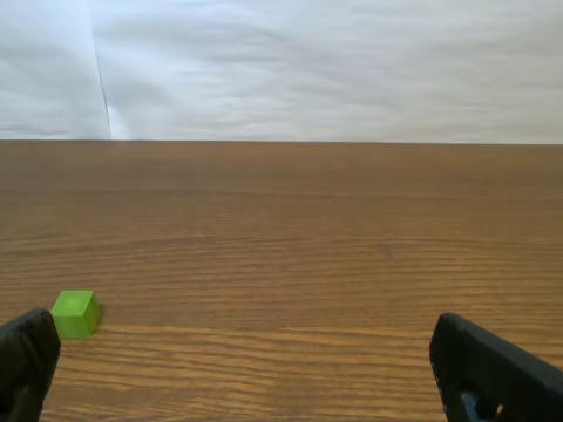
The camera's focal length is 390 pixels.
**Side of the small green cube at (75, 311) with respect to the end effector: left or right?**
That's left.

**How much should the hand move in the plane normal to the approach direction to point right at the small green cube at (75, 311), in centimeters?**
Shift 12.9 cm to the left and 12.7 cm down.

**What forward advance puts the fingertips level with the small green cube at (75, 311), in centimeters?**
14.4 cm in the pointing direction.

